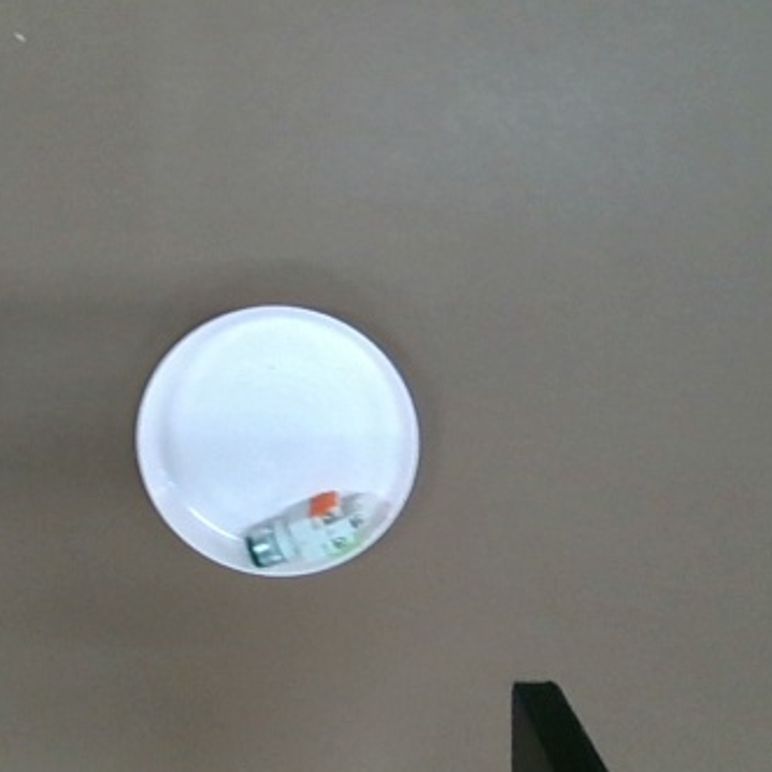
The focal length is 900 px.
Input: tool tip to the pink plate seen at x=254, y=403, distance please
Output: 44.3 cm, roughly.
